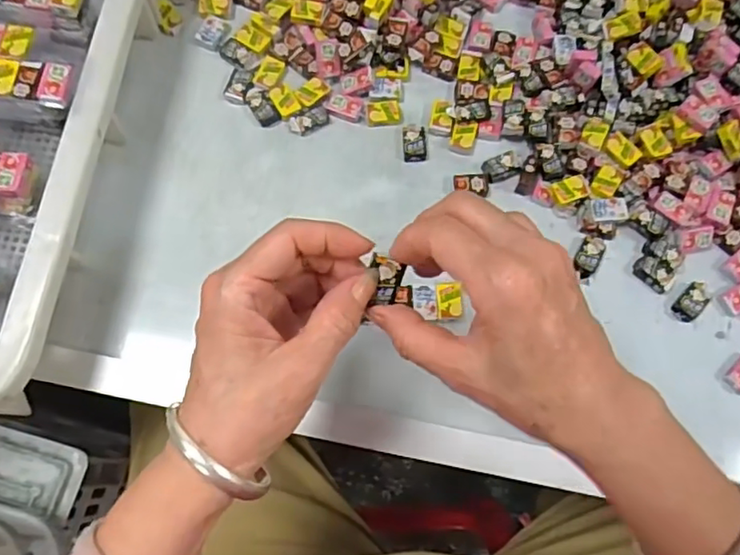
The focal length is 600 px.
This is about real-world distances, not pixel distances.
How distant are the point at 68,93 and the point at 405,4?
0.837ft

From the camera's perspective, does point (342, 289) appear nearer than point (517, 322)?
No

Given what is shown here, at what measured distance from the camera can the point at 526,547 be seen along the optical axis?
0.510 meters

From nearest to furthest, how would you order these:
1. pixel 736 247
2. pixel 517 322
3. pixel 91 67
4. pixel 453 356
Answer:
pixel 517 322 → pixel 453 356 → pixel 91 67 → pixel 736 247

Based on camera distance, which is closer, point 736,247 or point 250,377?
point 250,377

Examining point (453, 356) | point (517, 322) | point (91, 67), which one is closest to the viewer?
point (517, 322)

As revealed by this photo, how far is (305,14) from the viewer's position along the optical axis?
0.465 meters

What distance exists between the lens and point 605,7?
1.564ft

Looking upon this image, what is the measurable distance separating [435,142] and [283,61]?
13.6cm

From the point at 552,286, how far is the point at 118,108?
371 mm

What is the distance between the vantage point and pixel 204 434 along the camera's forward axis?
0.814ft

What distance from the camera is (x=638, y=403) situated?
25.8 centimetres

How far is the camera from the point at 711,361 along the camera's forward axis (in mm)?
419

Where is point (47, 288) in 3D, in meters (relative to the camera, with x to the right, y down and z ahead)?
(-0.191, 0.006, 0.358)

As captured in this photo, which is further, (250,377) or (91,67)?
(91,67)

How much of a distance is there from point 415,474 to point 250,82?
0.729 meters

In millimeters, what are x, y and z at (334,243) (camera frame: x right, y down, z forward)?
(-17, -16, 277)

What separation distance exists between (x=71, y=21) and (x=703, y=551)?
0.474m

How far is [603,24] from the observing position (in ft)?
1.562

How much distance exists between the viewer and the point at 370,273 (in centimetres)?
28.5

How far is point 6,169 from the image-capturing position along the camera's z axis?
1.203 ft

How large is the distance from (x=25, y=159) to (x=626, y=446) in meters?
0.367

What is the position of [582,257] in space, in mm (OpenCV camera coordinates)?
(153, -14, 432)
